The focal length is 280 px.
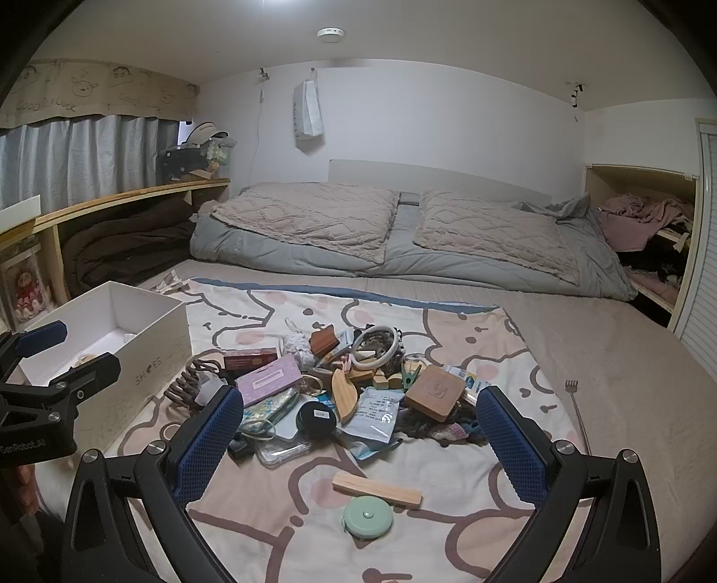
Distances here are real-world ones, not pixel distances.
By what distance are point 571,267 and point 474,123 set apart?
2.622 ft

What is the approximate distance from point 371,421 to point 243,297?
48.5cm

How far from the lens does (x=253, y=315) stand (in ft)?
1.96

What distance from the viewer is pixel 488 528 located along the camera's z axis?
0.19 metres

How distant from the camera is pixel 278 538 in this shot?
0.611ft

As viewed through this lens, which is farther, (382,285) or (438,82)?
(438,82)

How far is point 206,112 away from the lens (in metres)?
1.09

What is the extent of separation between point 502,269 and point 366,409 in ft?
2.55

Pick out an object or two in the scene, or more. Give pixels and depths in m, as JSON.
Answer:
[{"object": "green round tape measure", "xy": [369, 516], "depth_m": 0.218}, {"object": "wooden stick", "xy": [377, 490], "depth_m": 0.247}]

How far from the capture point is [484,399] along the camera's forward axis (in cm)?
9.9

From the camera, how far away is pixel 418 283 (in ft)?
2.98

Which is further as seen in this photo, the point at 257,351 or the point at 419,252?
the point at 419,252

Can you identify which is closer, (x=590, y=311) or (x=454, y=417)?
(x=454, y=417)

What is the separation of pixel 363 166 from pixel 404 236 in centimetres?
46.9

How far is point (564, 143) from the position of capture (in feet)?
3.17

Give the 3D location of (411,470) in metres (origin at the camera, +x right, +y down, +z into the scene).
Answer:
(0.059, 0.187, 0.278)

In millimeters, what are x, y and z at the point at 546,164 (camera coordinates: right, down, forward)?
(955, -745, 1049)

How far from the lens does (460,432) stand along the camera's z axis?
30.8cm
